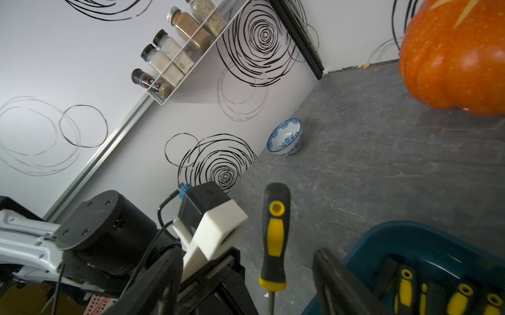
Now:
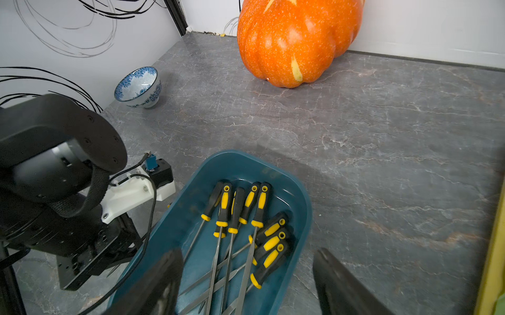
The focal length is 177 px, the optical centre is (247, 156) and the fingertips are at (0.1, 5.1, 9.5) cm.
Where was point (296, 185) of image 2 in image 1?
out of view
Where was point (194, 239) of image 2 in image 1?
out of view
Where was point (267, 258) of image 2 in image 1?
out of view
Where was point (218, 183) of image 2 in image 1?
[388, 259]
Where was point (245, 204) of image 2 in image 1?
[447, 311]
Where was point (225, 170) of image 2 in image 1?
[400, 244]
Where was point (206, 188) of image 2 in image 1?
[371, 262]
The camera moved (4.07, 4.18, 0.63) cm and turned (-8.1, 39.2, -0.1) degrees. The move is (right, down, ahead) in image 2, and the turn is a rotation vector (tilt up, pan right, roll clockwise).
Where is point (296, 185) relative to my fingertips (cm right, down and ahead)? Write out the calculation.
Match in image 1: out of view, so can't triangulate
Estimated depth ~ 21.4 cm
Right of the camera ~ 6.0 cm
Down from the camera ~ 3.3 cm
From the fingertips = (right, down, depth) - fingertips = (6.0, 3.3, 21.4) - (0.1, 5.1, 9.5) = (5.9, -1.8, 11.9) cm
If I closed now, would that point be between the fingertips? no
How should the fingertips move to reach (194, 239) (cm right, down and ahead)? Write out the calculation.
Match in image 1: out of view, so can't triangulate
Estimated depth ~ 26.8 cm
Right of the camera ~ -8.0 cm
Down from the camera ~ 11.7 cm
From the fingertips = (right, down, depth) - fingertips = (-8.0, 11.7, 26.8) - (0.1, 5.1, 9.5) = (-8.1, 6.6, 17.3) cm
If I closed now, would that point be between the fingertips? no
